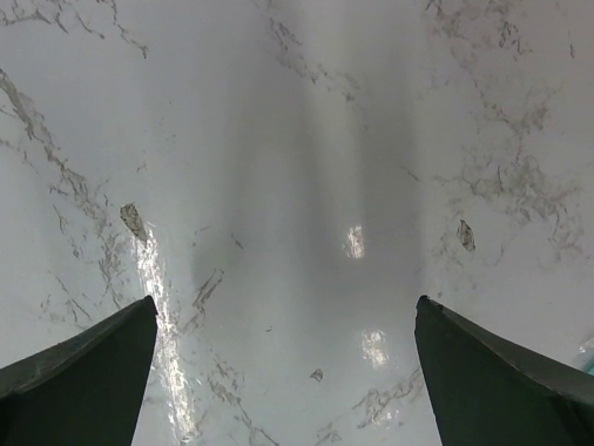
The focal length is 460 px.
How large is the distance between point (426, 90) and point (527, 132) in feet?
0.134

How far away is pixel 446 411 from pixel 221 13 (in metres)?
0.149

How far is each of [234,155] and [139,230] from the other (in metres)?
0.047

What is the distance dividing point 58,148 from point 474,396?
0.534 ft

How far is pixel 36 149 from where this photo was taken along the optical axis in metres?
0.172

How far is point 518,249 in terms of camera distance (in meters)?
0.178

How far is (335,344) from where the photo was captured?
0.183 metres

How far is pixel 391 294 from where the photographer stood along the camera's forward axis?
0.180 m

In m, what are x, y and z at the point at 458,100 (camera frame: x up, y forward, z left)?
(0.045, 0.171, -0.059)

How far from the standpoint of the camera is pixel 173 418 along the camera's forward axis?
0.187 metres

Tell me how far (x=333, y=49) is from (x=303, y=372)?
125 millimetres

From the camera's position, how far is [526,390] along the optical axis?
7.9cm

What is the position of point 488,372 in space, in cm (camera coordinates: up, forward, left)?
(-3.1, 9.4, -4.0)

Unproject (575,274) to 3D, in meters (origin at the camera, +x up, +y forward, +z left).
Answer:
(-0.020, 0.180, -0.109)

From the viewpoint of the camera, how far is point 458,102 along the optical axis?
171 mm

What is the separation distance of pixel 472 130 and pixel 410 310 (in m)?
0.072

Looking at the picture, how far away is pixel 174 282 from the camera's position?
0.589ft

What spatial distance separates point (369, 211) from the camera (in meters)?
0.176
